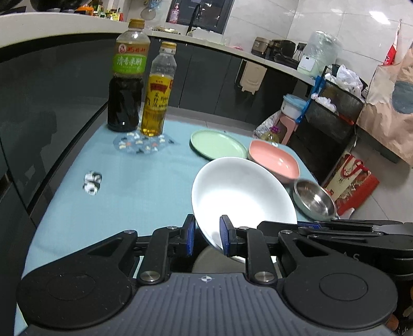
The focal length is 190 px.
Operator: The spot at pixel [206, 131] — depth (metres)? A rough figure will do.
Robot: 0.52 metres
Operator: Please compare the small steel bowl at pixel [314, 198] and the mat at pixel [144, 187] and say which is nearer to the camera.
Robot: The mat
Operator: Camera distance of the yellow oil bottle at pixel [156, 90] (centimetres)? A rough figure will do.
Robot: 38 centimetres
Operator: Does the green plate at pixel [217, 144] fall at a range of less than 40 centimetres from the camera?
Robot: Nope
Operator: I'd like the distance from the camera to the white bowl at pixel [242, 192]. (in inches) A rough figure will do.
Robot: 8 inches
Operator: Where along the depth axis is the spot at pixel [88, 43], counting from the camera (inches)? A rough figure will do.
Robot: 16 inches
